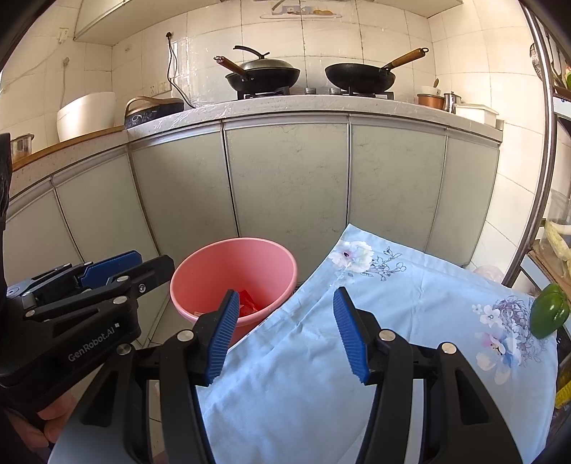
**Question:** At what distance from the camera does pixel 392,338 appear? Use inches.
**Answer:** 2.7 inches

**Question:** Please identify which of pixel 389,86 and the pale blue flowered cloth at 393,323 is nearest the camera.
**Answer:** the pale blue flowered cloth at 393,323

**Question:** Pixel 156,80 nearer to the lens than pixel 297,422?
**Answer:** no

**Question:** Find the distance between pixel 399,185 and the camera. Use inches.
**Answer:** 27.7 inches

**Question:** Looking at this photo, what's the depth of pixel 324,203? Use inches.
**Answer:** 29.3 inches

**Question:** What's the distance from my viewpoint to pixel 277,354? Use inches.
**Answer:** 9.1 inches

